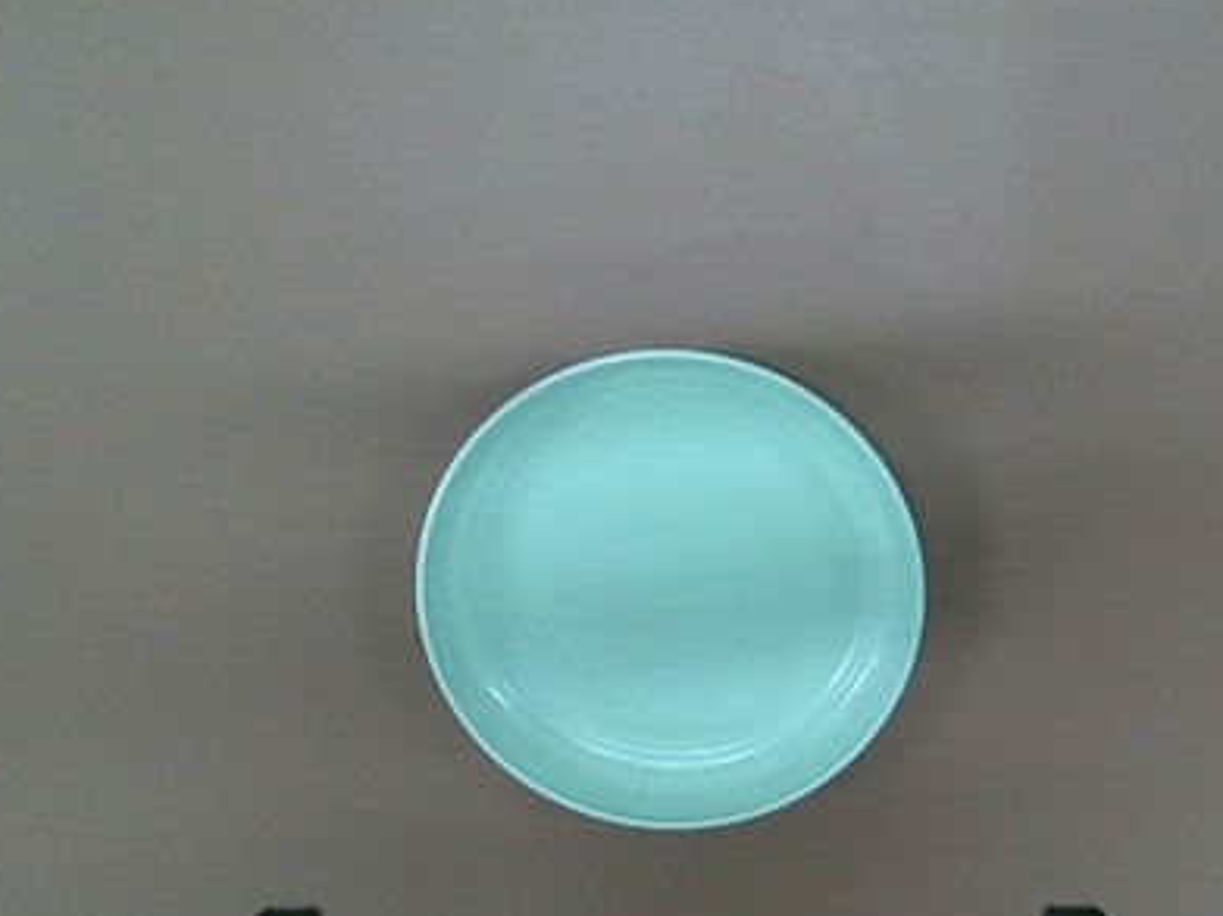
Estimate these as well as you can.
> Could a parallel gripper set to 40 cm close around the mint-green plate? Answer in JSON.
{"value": true}
